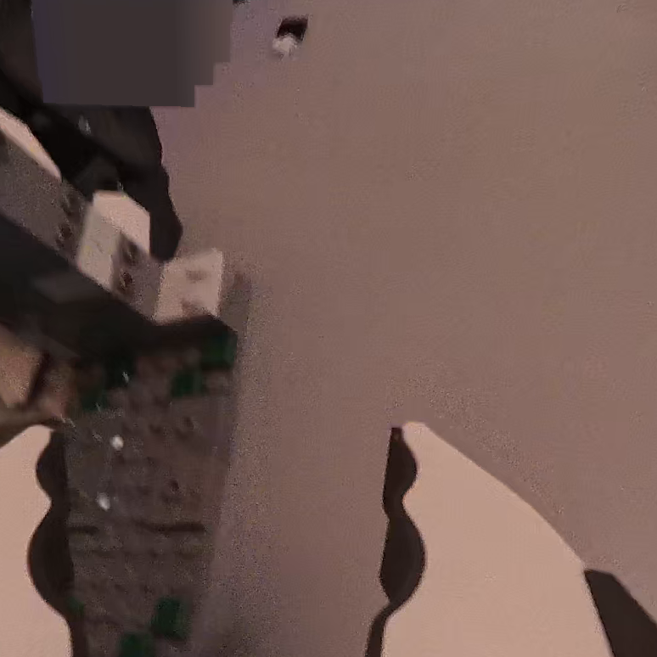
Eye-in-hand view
(1) I need to know if the surface at 642,194 is closer than 16 centimetres to the camera.
[A] No
[B] Yes
Solution: A
(2) Which is more close to camera, the surface at 172,135 or the surface at 30,279?
[A] the surface at 172,135
[B] the surface at 30,279
Solution: B
(3) More than 10 centimetres between the camera and the surface at 210,408?
[A] Yes
[B] No
Solution: A
(4) Quick check: how far is the surface at 642,194 from the surface at 172,135?
[A] 5.3 centimetres
[B] 2.5 centimetres
[C] 24.4 centimetres
[D] 11.4 centimetres
Solution: C
